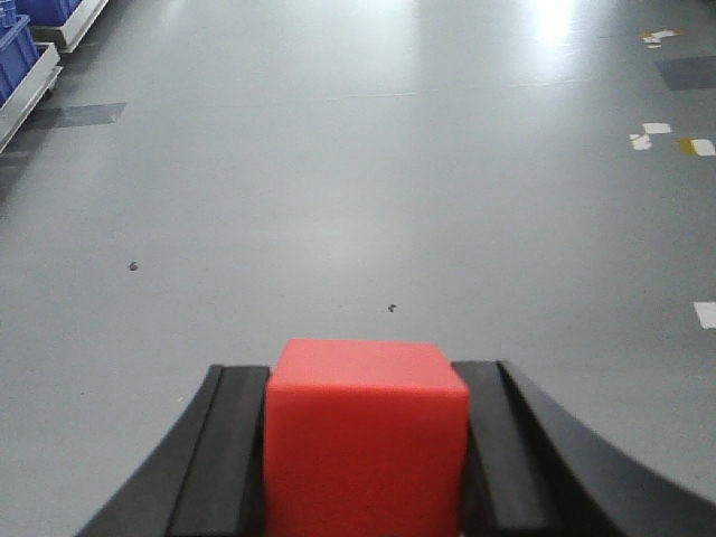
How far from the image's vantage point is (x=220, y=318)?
139.2cm

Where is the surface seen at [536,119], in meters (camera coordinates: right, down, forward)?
(0.599, -0.442, 1.886)

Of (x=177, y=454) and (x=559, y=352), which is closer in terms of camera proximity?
(x=177, y=454)

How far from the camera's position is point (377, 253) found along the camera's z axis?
1483 mm

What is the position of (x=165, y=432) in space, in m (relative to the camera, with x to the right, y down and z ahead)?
(-0.422, 0.398, 1.208)

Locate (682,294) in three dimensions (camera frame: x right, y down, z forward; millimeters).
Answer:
(777, 109, 1342)

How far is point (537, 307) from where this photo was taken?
1.35 metres

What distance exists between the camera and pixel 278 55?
2.37 meters

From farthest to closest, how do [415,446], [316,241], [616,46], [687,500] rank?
[616,46] → [316,241] → [415,446] → [687,500]

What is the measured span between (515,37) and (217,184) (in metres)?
1.39

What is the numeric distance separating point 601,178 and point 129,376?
139.5cm

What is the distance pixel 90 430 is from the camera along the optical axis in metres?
1.20

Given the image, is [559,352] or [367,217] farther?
[367,217]

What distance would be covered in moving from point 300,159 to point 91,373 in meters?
0.89

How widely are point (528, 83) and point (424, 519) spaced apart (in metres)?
2.16

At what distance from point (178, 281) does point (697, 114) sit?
5.692ft

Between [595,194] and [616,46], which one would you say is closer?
[595,194]

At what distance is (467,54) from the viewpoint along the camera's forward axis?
222.4 centimetres

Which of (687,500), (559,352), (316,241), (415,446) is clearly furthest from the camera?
(316,241)

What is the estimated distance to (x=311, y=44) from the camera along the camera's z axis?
7.942 feet

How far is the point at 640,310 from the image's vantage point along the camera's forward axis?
1.33 meters

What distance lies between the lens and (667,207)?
1552 mm

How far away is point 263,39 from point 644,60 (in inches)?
61.91
